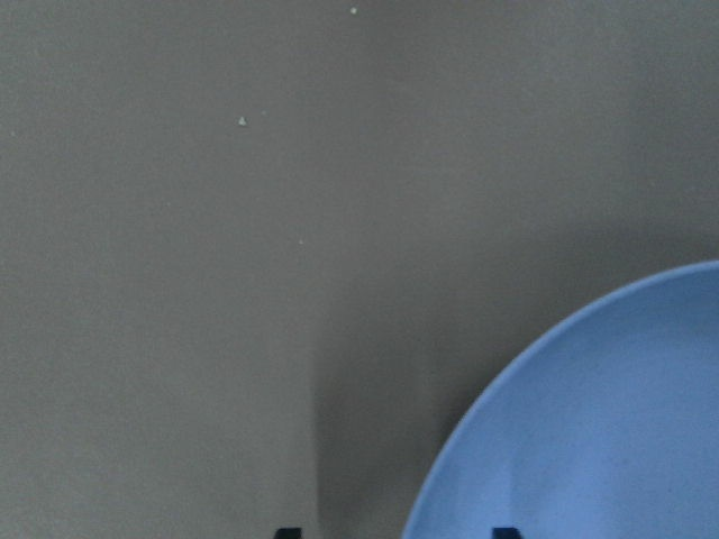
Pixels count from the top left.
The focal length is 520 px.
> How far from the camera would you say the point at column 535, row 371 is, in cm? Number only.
16.5
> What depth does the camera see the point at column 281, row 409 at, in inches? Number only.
6.5
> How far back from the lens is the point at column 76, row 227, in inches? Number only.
6.3
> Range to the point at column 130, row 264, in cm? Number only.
16.1
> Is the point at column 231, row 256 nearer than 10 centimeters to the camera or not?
no
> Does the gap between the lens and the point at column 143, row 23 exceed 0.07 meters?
yes
